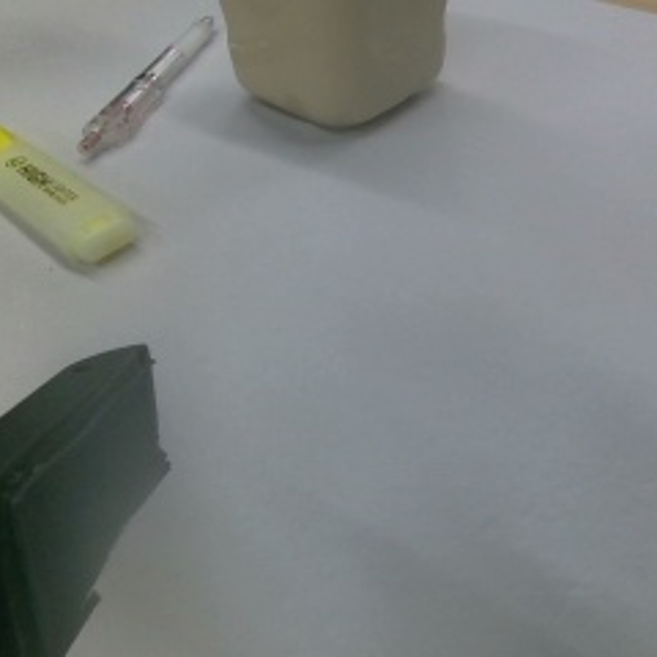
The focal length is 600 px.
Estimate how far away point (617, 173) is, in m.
0.235
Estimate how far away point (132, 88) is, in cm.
27.4
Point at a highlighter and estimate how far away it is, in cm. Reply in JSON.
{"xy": [36, 190], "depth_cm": 21.0}
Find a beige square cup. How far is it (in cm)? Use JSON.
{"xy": [335, 47], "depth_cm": 22.8}
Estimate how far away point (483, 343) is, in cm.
17.5
